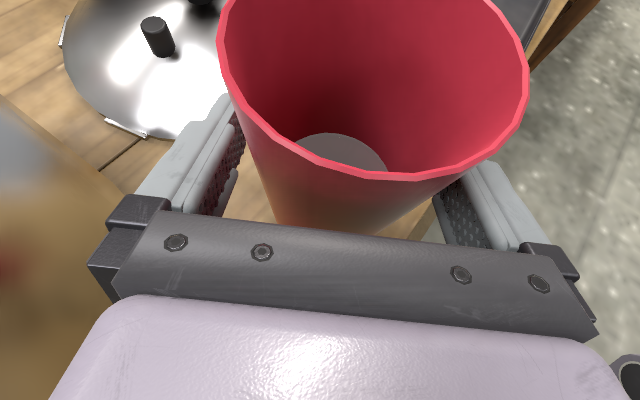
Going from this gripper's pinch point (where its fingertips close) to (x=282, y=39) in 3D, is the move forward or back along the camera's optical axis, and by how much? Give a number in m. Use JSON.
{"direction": "back", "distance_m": 0.039}

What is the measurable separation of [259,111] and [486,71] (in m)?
0.081

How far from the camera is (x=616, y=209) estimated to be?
117.2 centimetres

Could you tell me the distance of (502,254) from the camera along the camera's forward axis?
71mm

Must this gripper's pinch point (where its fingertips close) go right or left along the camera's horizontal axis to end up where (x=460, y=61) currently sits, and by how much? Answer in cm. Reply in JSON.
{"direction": "right", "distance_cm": 3.9}

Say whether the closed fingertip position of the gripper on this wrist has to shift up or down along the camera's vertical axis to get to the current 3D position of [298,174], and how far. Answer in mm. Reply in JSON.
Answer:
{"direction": "down", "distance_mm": 26}

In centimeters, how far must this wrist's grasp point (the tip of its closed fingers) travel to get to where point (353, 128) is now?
2.3

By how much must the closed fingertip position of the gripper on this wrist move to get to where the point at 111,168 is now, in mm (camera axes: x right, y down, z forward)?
(-161, 10, 66)

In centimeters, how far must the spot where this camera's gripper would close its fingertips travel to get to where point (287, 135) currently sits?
3.0

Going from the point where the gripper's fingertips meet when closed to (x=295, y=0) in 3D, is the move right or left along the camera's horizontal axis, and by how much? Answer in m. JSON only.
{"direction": "left", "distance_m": 0.019}

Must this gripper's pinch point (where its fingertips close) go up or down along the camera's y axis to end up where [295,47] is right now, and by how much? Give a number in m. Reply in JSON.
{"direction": "up", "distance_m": 0.027}

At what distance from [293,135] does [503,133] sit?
11.2 centimetres

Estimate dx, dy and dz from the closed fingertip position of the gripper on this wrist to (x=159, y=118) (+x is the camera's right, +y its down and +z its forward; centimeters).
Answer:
(-13.0, -2.8, 7.3)

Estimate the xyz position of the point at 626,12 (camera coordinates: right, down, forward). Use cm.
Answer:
(171.7, -105.0, 167.3)

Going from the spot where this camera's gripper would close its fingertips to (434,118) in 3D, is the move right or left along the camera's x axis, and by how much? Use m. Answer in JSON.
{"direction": "right", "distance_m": 0.037}

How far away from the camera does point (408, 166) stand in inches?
5.80

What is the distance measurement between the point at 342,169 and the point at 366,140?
115mm

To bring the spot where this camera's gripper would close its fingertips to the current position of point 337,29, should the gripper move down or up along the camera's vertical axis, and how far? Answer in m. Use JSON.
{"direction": "up", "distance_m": 0.035}

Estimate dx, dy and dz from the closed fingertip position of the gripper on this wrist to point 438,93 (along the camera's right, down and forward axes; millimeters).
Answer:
(37, -10, -31)

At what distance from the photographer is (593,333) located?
5.9 centimetres
